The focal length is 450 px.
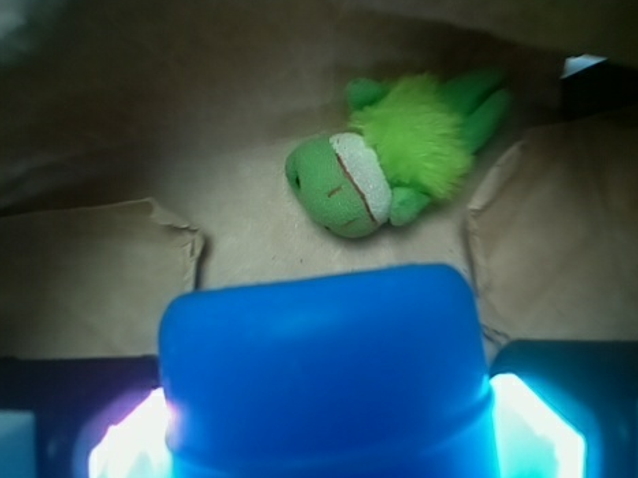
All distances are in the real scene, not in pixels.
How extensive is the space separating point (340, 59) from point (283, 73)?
20 mm

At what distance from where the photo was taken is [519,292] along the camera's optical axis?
16.1 cm

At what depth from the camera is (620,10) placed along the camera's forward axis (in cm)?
9.6

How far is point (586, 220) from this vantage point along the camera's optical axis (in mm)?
160

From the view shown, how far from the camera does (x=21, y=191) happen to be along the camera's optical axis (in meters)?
0.167

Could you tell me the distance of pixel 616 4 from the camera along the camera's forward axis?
0.312 feet

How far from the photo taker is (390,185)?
147 millimetres

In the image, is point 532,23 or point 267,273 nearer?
point 532,23

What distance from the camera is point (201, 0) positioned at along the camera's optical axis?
4.80 inches

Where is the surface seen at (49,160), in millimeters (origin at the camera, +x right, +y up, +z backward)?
(-101, 29, -163)

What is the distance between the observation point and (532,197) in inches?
6.39

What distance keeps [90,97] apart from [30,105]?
0.019 meters

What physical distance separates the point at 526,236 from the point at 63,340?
17.5 centimetres

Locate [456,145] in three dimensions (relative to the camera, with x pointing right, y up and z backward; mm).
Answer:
(44, 30, -143)

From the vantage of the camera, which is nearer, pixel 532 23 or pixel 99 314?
pixel 532 23

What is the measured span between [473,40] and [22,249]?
18.1 cm

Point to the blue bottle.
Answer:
(327, 411)

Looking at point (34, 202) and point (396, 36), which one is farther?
point (34, 202)
